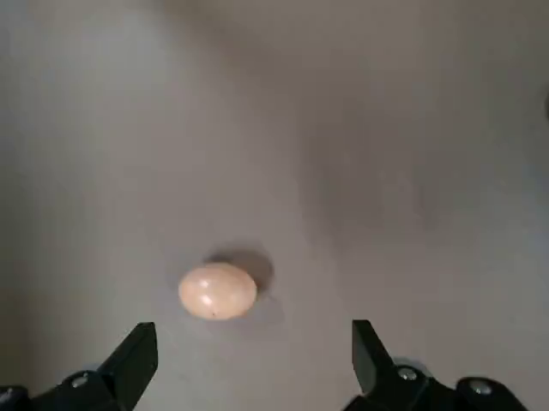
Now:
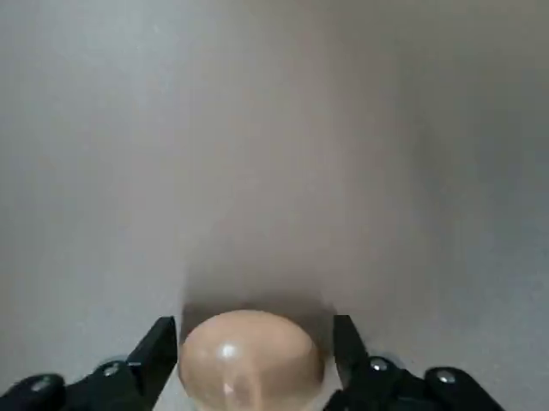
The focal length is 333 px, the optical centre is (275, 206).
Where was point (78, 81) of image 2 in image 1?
[97, 136]
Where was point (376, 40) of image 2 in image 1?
[276, 89]
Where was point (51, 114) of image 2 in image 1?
[85, 159]
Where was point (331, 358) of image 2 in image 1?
[264, 285]
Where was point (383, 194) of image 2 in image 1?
[287, 189]
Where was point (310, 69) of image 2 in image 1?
[237, 114]
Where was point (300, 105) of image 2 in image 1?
[233, 138]
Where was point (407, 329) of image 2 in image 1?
[304, 265]
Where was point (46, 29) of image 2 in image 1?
[71, 103]
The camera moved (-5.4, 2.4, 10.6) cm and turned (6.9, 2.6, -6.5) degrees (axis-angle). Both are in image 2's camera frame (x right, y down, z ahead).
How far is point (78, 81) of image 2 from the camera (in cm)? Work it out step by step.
In image 1: (97, 136)
Lens distortion: small
Corrected for the turn = (97, 136) rotated by (-6.9, -2.6, 6.5) degrees = (88, 155)
Shift in y = 155 - 81 = 74 px
Pixels from centre = 155 - 206 = -51 px
Depth = (focal length * move down - pixels from centre * move ahead) / shift = (333 * 2.4 - (-51) * 10.6) / 74 = (799.2 - (-540.6)) / 74 = 1339.8 / 74 = 18.1 cm
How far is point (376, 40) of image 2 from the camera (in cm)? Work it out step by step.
In image 1: (276, 89)
Lens distortion: small
Corrected for the turn = (276, 89) rotated by (-6.9, -2.6, 6.5) degrees = (272, 132)
Shift in x = 272 - 376 = -104 px
Pixels from centre = 272 - 275 = -3 px
Depth = (focal length * move right - pixels from centre * move ahead) / shift = (333 * (-5.4) - (-3) * 10.6) / (-104) = (-1798.2 - (-31.8)) / (-104) = -1766.4 / (-104) = 17.0 cm
